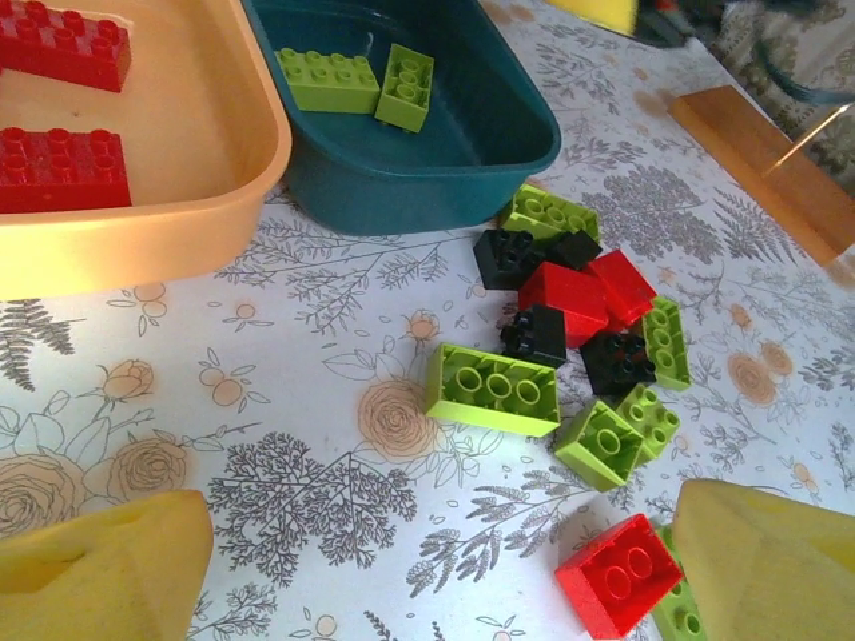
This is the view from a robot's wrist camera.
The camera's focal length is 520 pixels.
Gripper direction (vertical, image) to get closer to the red brick at 617,576: down.
Compared with the red brick at 617,576, the jaws are further to the left in the image.
The gripper lines up with the lime brick at 493,387 by moving to the right.
Sliding the lime brick at 493,387 over to the red brick at 617,576 would move it in the image in this vertical direction: down.
